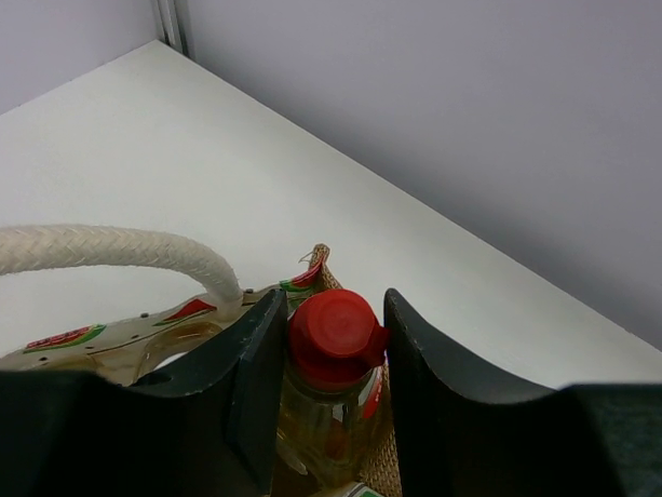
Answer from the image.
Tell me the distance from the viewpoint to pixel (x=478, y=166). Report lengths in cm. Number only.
40.6
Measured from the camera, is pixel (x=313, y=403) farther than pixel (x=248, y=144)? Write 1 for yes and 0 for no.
0
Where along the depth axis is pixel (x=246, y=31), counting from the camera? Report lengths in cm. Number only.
47.3
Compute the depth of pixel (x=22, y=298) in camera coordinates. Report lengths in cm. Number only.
32.8
